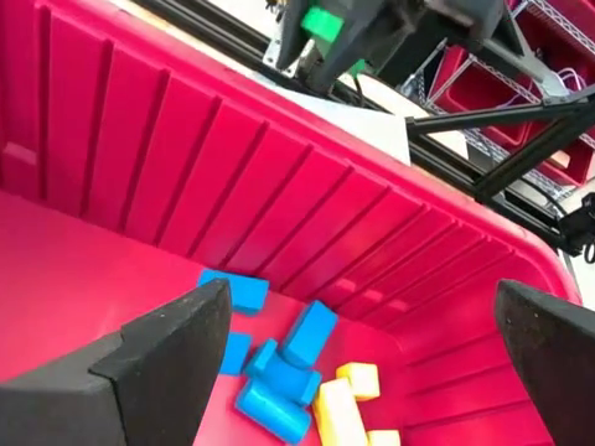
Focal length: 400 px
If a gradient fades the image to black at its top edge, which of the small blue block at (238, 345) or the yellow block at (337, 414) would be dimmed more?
The small blue block

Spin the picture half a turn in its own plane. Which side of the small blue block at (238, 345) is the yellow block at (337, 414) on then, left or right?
Left

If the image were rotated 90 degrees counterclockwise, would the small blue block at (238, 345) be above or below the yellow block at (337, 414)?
Below

